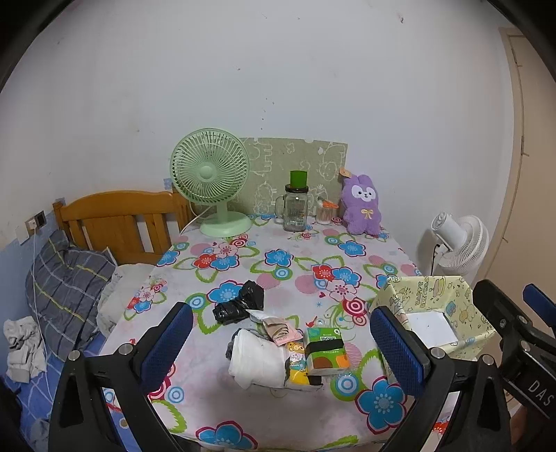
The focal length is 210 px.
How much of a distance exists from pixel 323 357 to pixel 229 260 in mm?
351

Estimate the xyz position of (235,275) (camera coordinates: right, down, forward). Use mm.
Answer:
(-102, 73, 474)

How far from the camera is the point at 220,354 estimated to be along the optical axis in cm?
29.7

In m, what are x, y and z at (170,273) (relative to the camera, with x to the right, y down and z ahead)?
(-0.264, 0.074, 0.464)

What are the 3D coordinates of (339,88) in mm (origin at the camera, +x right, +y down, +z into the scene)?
(200, -526, 569)

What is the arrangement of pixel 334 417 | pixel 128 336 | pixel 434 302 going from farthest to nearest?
pixel 434 302 > pixel 128 336 > pixel 334 417

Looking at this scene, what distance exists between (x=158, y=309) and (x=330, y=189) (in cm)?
66.3

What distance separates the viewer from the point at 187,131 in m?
0.631

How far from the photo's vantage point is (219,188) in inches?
20.66

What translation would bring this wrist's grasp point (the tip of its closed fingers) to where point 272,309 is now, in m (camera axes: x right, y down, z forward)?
(-0.014, 0.091, 0.258)

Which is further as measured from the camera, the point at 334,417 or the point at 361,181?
the point at 361,181

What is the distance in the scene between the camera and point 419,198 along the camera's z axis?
76.1 centimetres

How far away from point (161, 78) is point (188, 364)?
34.25 inches

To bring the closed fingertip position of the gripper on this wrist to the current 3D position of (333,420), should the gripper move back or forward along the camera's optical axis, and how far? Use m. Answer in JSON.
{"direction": "forward", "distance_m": 0.072}

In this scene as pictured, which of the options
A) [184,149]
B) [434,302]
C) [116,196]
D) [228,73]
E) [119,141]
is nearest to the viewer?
[434,302]

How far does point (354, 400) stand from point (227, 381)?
184 mm

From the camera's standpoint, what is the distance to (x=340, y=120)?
0.628 m

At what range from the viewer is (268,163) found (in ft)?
2.314

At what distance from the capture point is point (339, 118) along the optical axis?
623 millimetres

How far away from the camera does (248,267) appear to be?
502 mm

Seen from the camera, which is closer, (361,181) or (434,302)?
(434,302)

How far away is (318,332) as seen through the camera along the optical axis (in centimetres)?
28.4

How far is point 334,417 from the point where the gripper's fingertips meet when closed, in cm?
22.2

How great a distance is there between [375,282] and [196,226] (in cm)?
57.4

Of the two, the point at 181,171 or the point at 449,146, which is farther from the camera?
the point at 449,146

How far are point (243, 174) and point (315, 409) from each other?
0.527m

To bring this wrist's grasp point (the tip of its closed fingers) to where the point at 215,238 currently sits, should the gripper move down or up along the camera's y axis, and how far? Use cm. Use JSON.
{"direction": "up", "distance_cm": 4.9}
